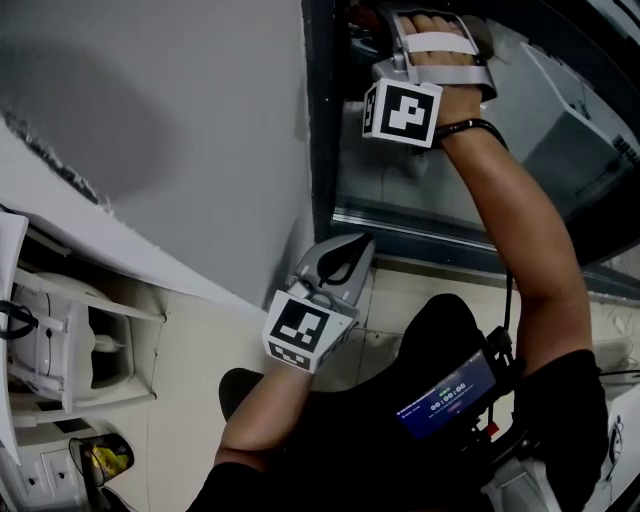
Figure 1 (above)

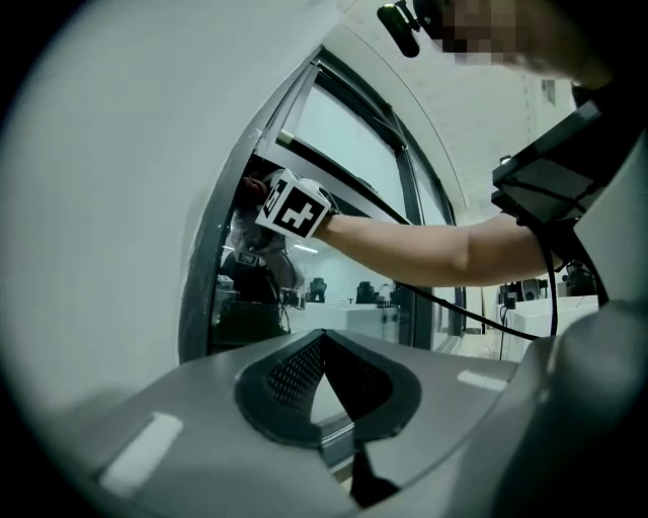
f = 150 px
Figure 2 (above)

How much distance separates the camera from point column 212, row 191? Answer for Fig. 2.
~192 millimetres
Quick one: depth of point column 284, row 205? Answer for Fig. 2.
~173 millimetres
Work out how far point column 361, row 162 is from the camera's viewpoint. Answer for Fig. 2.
~657 millimetres
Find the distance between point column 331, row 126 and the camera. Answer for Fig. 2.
~575 millimetres
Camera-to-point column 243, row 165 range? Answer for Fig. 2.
~224 millimetres
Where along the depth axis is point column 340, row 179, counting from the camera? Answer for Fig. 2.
~415 millimetres
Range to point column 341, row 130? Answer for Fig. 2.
~619 millimetres
